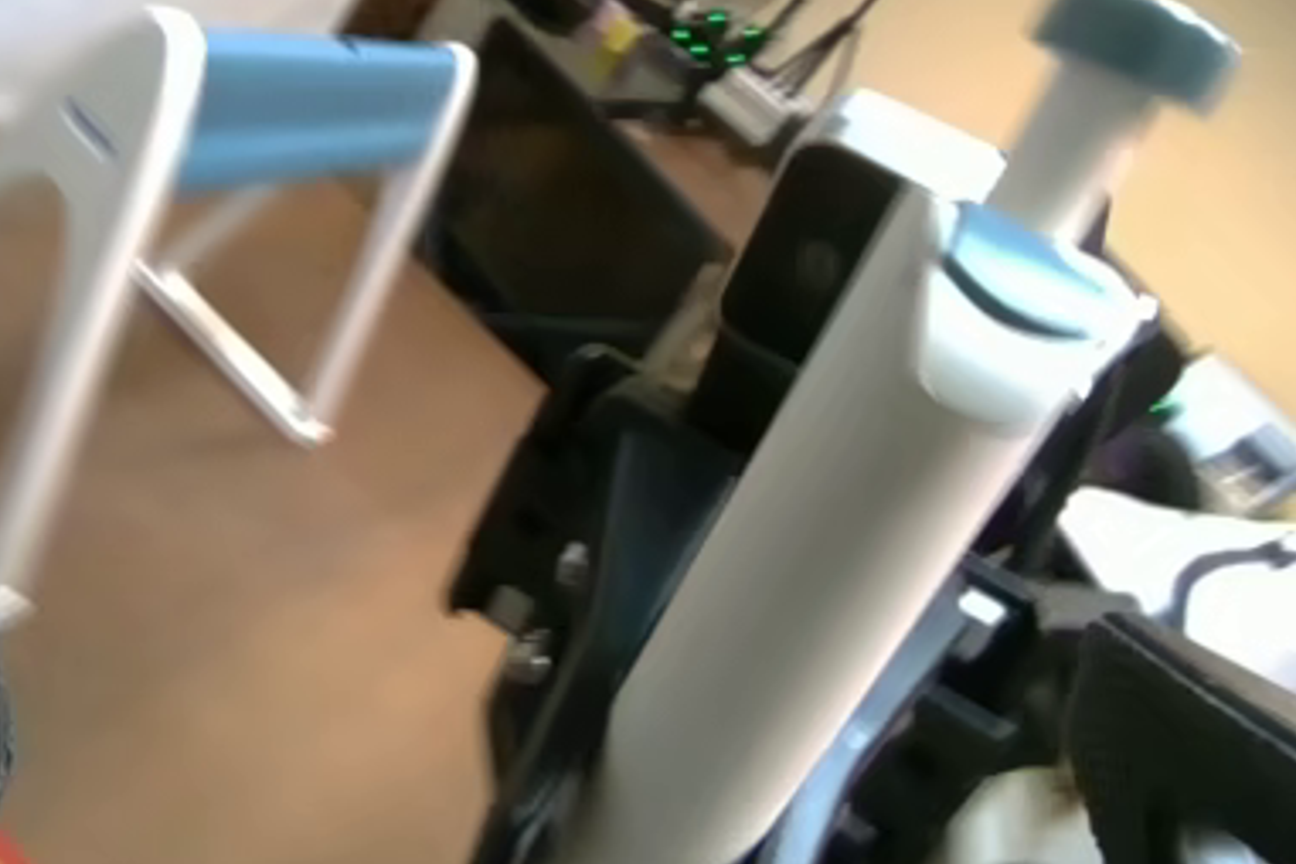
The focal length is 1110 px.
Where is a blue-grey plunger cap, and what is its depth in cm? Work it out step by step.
Location: (1134, 35)
Opposite edges: (1047, 0), (1229, 76)
Apparent size = sqrt((1229 - 1047)^2 + (76 - 0)^2) = 197 px
Actual size ≈ 1.9 cm
Distance = focal length * actual size / apparent size = 1110 * 1.9 / 197 = 10.7 cm
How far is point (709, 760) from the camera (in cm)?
13.1
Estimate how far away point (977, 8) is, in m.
3.730
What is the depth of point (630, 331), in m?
1.220
